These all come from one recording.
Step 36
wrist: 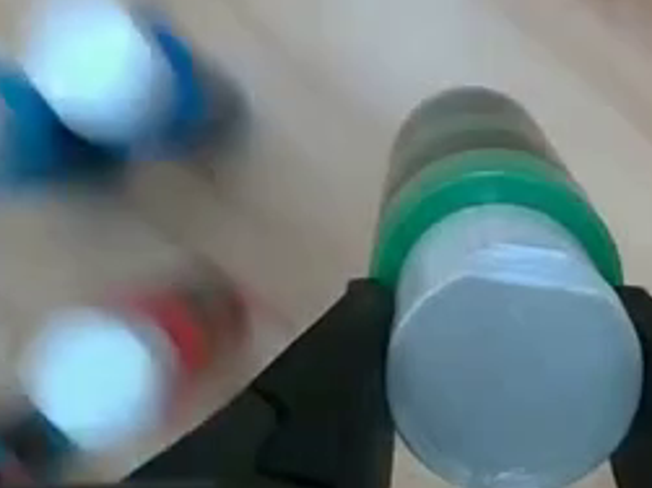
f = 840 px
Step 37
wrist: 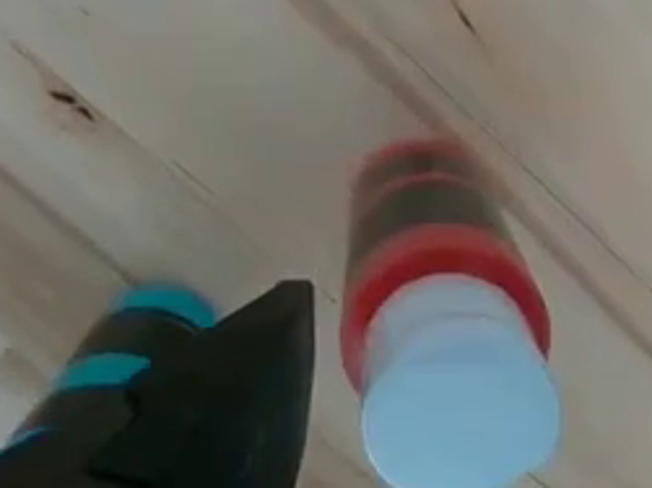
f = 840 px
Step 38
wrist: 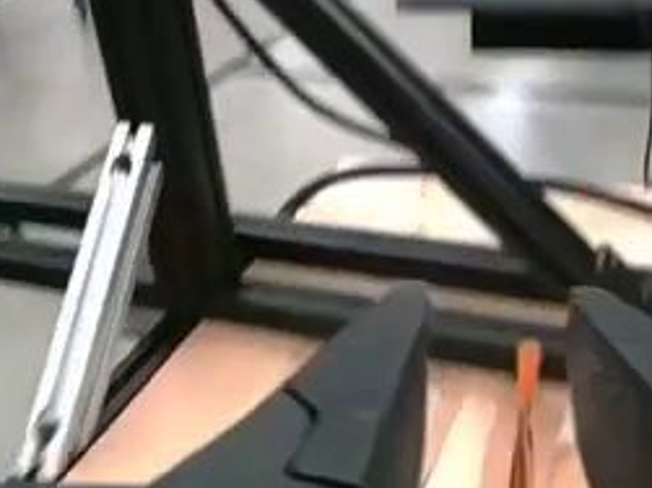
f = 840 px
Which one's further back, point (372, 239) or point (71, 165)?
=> point (71, 165)
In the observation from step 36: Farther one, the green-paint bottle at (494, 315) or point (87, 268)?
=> point (87, 268)
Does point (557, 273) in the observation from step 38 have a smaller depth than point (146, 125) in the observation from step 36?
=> no
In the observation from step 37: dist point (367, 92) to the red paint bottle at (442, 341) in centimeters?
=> around 10.0 cm
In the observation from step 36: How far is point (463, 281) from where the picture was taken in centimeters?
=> around 8.5 cm
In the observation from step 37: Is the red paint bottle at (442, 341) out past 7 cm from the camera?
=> yes
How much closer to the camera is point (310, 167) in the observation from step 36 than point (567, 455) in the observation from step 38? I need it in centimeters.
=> 4.7 cm
